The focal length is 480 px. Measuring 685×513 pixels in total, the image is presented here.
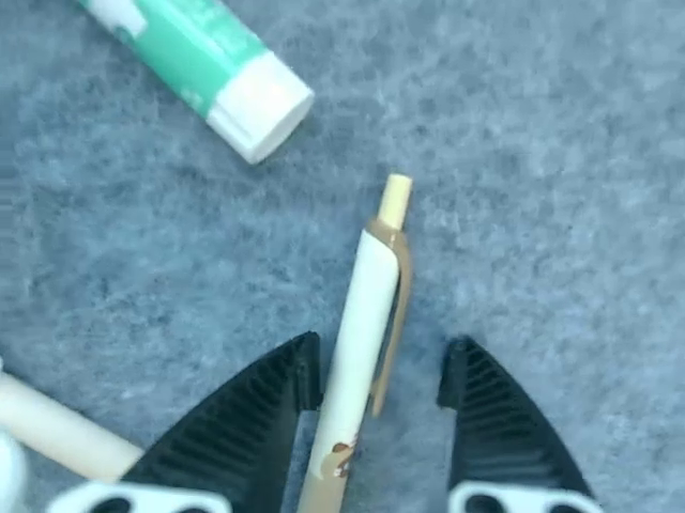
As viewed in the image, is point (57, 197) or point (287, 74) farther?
point (57, 197)

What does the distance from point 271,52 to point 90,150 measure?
0.175 feet

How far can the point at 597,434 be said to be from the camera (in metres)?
0.127

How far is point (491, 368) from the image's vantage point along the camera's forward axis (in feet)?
0.358

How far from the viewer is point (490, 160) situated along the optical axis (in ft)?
0.365

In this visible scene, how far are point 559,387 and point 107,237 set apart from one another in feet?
0.398

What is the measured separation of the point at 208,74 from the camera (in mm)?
94

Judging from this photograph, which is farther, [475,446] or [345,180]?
[345,180]

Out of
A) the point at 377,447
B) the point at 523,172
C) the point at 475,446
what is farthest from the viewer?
the point at 377,447

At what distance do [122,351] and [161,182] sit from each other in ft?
0.157

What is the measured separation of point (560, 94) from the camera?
0.107 meters

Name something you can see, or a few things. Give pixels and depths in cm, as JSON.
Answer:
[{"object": "cream pen", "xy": [359, 322], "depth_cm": 11.8}]

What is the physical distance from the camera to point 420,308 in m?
0.121

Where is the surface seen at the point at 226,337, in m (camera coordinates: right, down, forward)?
(-0.034, 0.021, 0.127)

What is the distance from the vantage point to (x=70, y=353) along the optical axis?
132 mm

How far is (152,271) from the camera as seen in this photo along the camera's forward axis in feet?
0.407

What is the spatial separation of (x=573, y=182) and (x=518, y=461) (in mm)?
63

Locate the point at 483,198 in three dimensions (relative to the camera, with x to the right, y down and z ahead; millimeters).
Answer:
(30, -14, 113)
